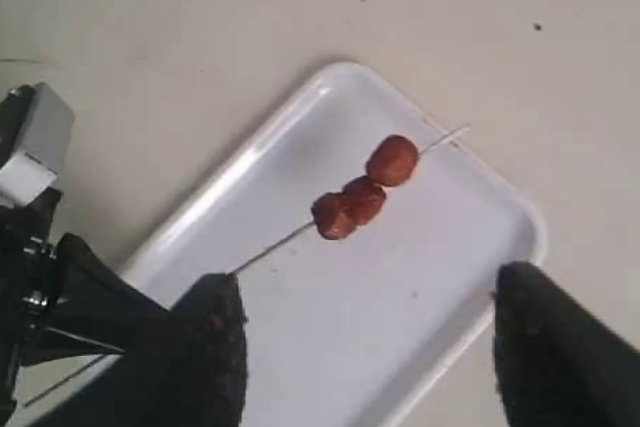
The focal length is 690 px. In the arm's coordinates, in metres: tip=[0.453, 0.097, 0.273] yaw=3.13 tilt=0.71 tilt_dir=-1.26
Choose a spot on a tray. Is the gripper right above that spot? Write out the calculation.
Tray: at (361, 318)
Going straight down, the gripper lands at: (485, 341)
Offset right in the image ≈ -0.074 m
Offset up in the image ≈ 0.012 m
Image right, in the arm's axes = (cos(yaw), sin(yaw)) = (cos(3.13), sin(3.13)) = (-1.000, 0.012)
Image up, in the arm's axes = (-sin(yaw), cos(yaw)) = (-0.012, -1.000)
Move = offset right × image right + offset up × image up = -0.074 × (-1.000, 0.012) + 0.012 × (-0.012, -1.000) = (0.074, -0.013) m
Target = tip + move = (0.453, 0.097) + (0.074, -0.013) = (0.527, 0.084) m
Length of the move = √(0.074² + (-0.013)²) = 0.075 m
Lined up (within 0.02 m)? 0.075 ≥ 0.02, so no
